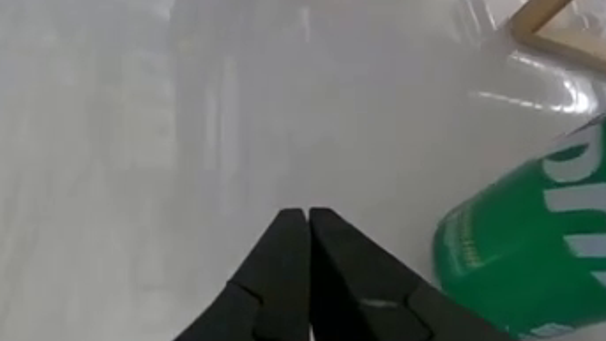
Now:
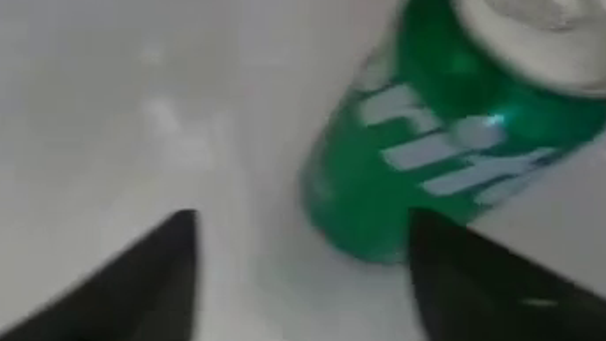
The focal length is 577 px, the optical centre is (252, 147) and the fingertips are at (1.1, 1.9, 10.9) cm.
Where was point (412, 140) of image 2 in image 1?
out of view
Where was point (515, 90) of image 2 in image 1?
out of view
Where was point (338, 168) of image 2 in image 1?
[496, 243]
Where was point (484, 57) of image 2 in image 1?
out of view
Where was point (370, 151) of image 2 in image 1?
[551, 233]
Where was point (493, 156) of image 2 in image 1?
out of view
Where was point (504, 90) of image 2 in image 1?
out of view
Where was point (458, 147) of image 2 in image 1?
out of view
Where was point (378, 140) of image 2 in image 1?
[564, 225]
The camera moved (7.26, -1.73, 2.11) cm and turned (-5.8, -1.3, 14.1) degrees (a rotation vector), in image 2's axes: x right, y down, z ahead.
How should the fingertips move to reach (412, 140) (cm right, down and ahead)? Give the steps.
Same point in image 1: out of view, so can't triangulate
Depth ≈ 15.8 cm
Right of the camera = (x − centre x) × depth / focal length = (412 − 252) × 15.8 / 577 = 4.4 cm
Down from the camera = (y − centre y) × depth / focal length = (140 − 147) × 15.8 / 577 = -0.2 cm
Offset = (right, down, depth) − fingertips = (4.4, -0.2, 15.8) − (1.1, 1.9, 10.9) = (3.3, -2.1, 4.9) cm
Between the fingers? no
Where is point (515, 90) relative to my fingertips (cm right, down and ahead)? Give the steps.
Same point in image 1: out of view, so can't triangulate
Depth ≈ 13.4 cm
Right of the camera = (x − centre x) × depth / focal length = (515 − 252) × 13.4 / 577 = 6.1 cm
Down from the camera = (y − centre y) × depth / focal length = (90 − 147) × 13.4 / 577 = -1.3 cm
Offset = (right, down, depth) − fingertips = (6.1, -1.3, 13.4) − (1.1, 1.9, 10.9) = (5.0, -3.2, 2.5) cm
Between the fingers? no
